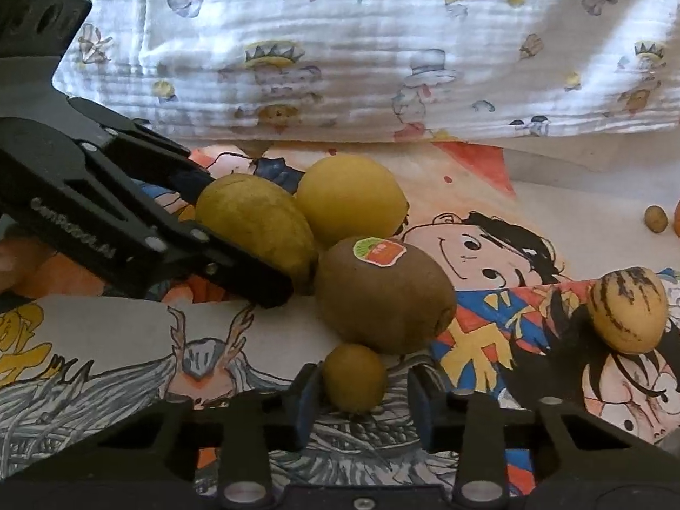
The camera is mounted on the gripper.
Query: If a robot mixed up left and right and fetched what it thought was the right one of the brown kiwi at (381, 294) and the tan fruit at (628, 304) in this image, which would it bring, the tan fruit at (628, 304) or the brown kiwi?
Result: The brown kiwi.
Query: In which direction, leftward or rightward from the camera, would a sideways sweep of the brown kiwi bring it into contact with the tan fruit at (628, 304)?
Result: Rightward.
